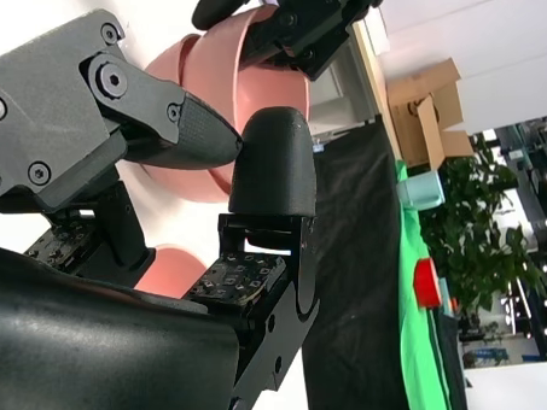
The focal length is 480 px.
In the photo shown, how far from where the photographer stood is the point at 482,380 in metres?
1.730

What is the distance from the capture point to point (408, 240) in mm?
972

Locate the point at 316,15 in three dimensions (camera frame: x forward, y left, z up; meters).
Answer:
(0.279, -0.025, 0.110)

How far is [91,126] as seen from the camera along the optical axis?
8.1cm

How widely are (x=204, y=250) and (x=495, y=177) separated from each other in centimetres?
352.4

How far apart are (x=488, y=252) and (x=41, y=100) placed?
3637 mm

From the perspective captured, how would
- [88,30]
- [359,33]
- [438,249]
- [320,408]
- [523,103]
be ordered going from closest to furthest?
[88,30] → [320,408] → [359,33] → [523,103] → [438,249]

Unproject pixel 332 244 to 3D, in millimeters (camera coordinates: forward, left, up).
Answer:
(1006, -122, -83)

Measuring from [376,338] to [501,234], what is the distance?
303.6 cm

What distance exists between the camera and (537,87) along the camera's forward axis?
7.223ft

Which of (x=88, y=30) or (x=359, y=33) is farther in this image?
(x=359, y=33)

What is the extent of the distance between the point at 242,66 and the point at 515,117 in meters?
2.344

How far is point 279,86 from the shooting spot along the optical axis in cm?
35.1

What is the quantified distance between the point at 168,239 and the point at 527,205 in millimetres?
4529

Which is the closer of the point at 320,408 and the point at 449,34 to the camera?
the point at 320,408

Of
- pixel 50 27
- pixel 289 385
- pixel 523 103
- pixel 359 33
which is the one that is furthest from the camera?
pixel 523 103

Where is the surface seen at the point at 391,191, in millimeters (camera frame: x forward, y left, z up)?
(1002, -243, 28)

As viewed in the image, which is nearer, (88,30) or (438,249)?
(88,30)

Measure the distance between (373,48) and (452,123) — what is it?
515 mm

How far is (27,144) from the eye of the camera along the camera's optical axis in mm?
71

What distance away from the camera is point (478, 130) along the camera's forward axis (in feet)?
7.801

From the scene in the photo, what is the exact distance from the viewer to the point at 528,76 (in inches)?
85.50

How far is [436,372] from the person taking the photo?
3.063ft
